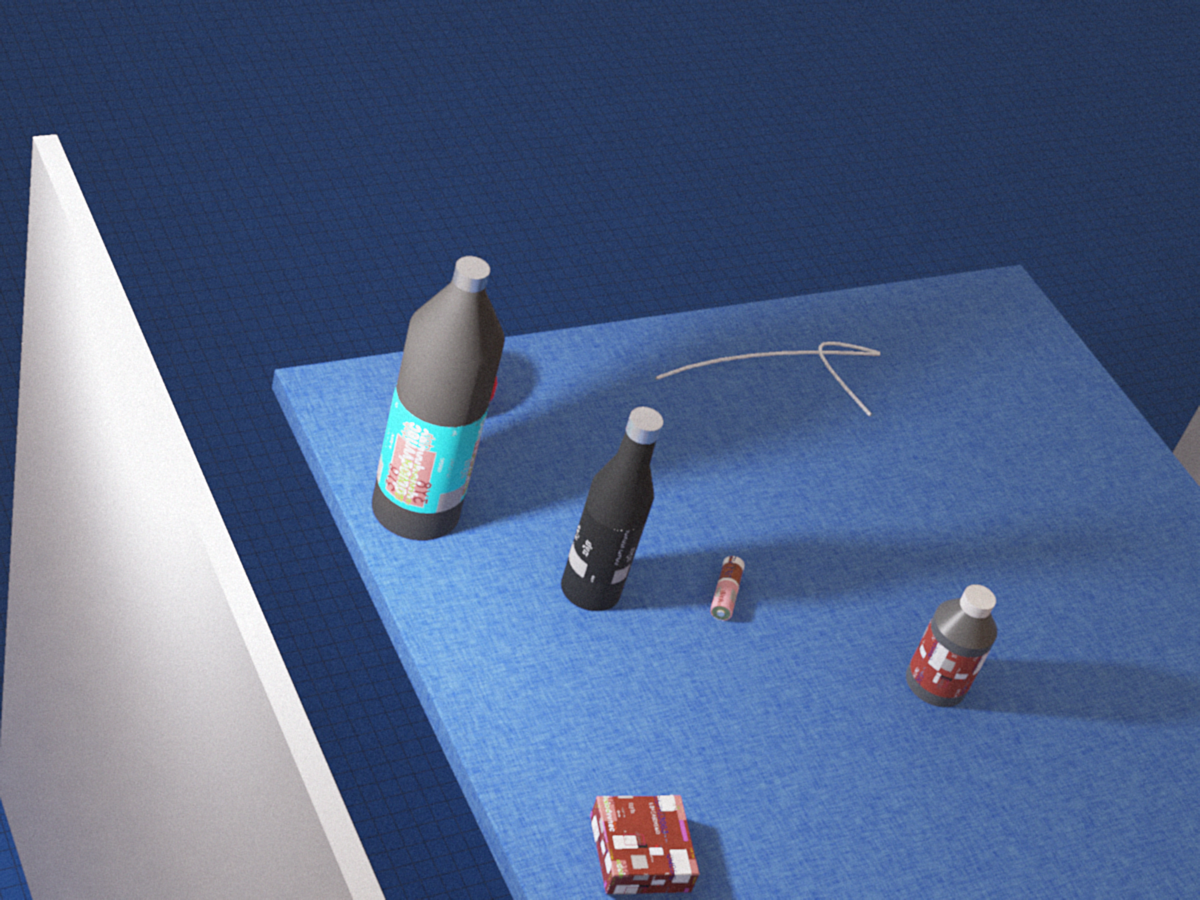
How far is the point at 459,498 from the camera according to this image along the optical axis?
6.876ft

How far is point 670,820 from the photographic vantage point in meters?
1.902

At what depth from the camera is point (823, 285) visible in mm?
3600

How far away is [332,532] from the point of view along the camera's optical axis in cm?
297.0

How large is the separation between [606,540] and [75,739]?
0.566m

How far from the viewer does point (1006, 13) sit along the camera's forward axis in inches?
171.69

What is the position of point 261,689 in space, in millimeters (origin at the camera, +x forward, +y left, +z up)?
(1549, 240, -170)

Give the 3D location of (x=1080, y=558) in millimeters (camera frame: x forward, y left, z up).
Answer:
(2303, -506, -114)

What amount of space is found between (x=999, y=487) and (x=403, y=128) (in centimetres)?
160.7

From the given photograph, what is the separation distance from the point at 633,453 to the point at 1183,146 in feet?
8.218

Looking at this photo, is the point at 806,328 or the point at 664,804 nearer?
the point at 664,804

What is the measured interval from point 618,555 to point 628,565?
2.8cm

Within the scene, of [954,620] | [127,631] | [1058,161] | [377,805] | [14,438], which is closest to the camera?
[127,631]

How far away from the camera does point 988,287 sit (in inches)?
102.60

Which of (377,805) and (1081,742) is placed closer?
(1081,742)

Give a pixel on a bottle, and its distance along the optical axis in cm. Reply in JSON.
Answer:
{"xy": [439, 408], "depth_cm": 198.8}

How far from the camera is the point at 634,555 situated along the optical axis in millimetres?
2067

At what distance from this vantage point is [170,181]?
3.417m
